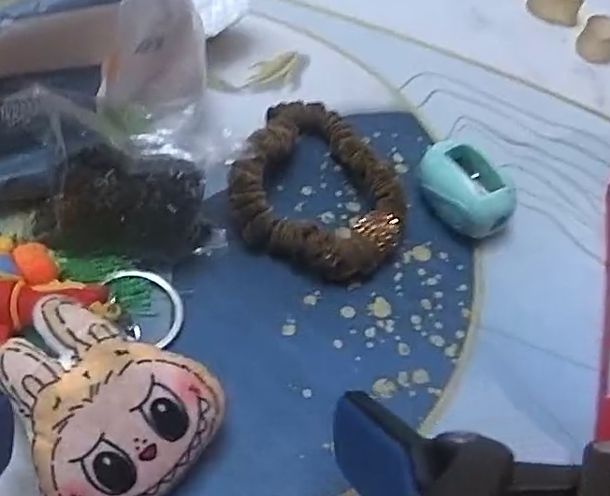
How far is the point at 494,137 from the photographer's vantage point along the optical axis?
292mm

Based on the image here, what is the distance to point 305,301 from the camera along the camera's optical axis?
22.2cm

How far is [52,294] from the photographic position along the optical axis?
0.19 metres

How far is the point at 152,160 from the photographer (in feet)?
0.63

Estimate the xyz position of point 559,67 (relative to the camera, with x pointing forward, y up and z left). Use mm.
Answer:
(338, 91, -135)

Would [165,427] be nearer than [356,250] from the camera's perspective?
Yes

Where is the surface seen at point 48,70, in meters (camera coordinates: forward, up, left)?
(0.201, 0.056, 0.078)

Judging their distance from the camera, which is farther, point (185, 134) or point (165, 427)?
point (185, 134)

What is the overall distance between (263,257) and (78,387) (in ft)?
0.29

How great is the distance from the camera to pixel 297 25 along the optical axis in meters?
0.32

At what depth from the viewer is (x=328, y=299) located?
0.22 meters

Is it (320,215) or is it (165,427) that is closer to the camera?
(165,427)

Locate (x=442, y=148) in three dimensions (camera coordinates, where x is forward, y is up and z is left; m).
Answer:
(0.252, 0.036, -0.051)

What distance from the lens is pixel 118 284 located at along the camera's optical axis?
20.7cm

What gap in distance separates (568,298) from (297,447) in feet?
0.39

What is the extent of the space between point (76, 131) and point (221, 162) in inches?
2.80

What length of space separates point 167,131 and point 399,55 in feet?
0.43

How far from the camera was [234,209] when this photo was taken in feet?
0.75

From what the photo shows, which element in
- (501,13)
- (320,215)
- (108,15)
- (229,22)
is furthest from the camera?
(501,13)

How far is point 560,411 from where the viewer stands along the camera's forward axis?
0.706ft

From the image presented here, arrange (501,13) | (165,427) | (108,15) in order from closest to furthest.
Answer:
(165,427) → (108,15) → (501,13)

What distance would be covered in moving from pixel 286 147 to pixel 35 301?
106mm
